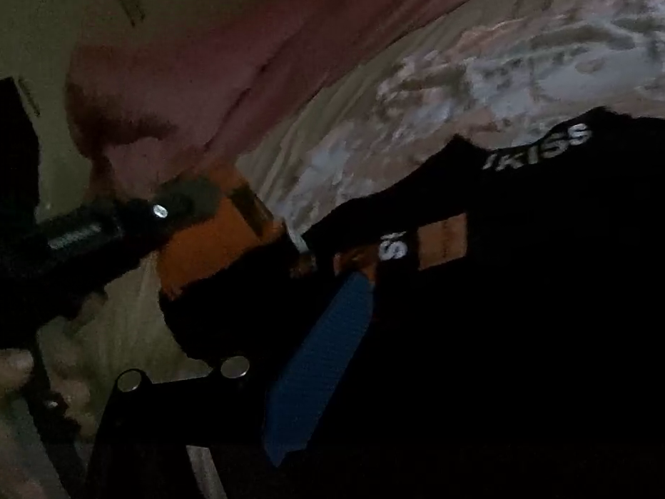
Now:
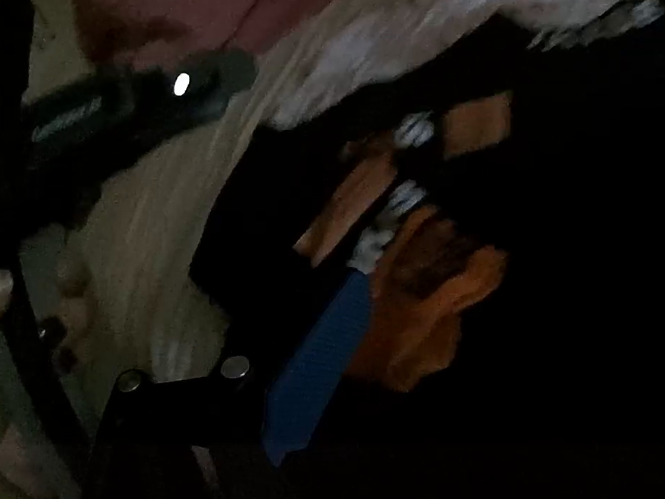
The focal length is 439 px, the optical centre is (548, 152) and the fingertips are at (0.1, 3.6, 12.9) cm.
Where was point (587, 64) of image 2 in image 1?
[535, 180]
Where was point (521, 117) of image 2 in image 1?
[476, 237]
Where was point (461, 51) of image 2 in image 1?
[427, 173]
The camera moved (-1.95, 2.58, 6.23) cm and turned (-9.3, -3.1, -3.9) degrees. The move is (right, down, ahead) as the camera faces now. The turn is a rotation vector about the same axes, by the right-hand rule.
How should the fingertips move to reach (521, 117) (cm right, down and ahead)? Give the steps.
In image 1: (476, 237)
Lens distortion: small
With the camera's turn undone = (476, 237) rotated by (9.3, 3.1, 3.9) degrees = (498, 160)
Shift in y = 160 - 117 = 43 px
Pixels from centre = 160 - 152 = 8 px
Depth = (focal length × move down - pixels from centre × move ahead) / shift = (439 × 2.58 - 8 × 6.23) / 43 = (1132.62 - 49.84) / 43 = 1082.78 / 43 = 25.2 cm
Right of the camera = (x - centre x) × depth / focal length = (521 - 548) × 25.2 / 439 = -1.5 cm
Down from the camera = (y - centre y) × depth / focal length = (117 - 152) × 25.2 / 439 = -2.0 cm
From the fingertips = (right, down, depth) - fingertips = (-1.5, -2.0, 25.2) - (0.1, 3.6, 12.9) = (-1.6, -5.6, 12.3) cm
Between the fingers? no
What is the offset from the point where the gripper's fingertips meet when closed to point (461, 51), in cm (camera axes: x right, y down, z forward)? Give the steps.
In image 1: (427, 173)
Lens distortion: too large to triangulate
Estimated depth ≈ 32.7 cm
Right of the camera ≈ -6.7 cm
Down from the camera ≈ -7.8 cm
From the fingertips = (right, down, depth) - fingertips = (-6.7, -7.8, 32.7) - (0.1, 3.6, 12.9) = (-6.8, -11.4, 19.8) cm
Between the fingers? no
